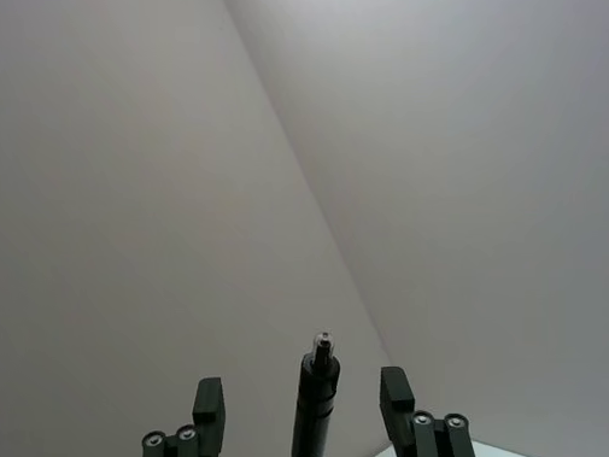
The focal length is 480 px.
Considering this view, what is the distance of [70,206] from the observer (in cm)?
70.5

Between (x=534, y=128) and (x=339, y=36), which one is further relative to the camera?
(x=339, y=36)

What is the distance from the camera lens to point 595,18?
0.403 m

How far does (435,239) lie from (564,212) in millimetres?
212

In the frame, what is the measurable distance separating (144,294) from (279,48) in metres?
0.482

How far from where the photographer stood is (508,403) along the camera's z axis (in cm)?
68.6

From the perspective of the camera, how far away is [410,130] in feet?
2.121

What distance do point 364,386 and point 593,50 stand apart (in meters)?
0.672

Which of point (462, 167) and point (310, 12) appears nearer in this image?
point (462, 167)

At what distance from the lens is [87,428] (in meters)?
0.666

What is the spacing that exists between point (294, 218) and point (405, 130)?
0.299 meters

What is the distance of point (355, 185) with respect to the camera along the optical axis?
81.4 cm

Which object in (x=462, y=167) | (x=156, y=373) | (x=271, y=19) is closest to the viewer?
(x=462, y=167)

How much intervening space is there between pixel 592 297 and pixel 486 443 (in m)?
0.394

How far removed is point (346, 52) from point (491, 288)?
0.387 metres

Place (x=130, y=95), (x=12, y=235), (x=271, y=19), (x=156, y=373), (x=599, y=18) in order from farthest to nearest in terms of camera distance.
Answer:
(x=271, y=19)
(x=130, y=95)
(x=156, y=373)
(x=12, y=235)
(x=599, y=18)

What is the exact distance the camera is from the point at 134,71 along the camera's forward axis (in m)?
0.784

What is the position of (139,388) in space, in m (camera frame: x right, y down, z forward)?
(-0.252, 0.246, 0.707)

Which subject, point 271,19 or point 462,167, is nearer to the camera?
point 462,167

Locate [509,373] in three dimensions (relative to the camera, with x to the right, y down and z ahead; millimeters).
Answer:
(287, 203, 661)

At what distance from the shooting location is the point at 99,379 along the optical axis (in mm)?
684

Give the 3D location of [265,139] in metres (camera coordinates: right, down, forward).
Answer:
(-0.071, -0.163, 0.879)

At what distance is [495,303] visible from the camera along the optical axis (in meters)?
0.632
